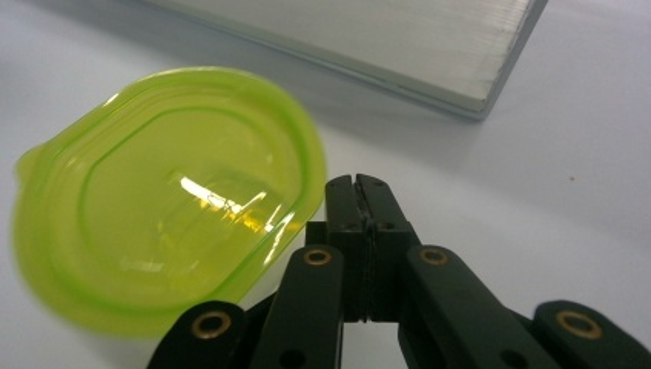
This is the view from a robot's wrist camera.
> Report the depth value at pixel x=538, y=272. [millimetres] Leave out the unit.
153
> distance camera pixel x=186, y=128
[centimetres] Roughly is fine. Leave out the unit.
19
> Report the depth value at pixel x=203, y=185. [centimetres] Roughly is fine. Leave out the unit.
17
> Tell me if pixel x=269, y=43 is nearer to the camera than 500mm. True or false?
true
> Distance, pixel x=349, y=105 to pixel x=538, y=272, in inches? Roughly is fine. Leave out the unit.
5
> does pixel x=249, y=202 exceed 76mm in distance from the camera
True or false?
true
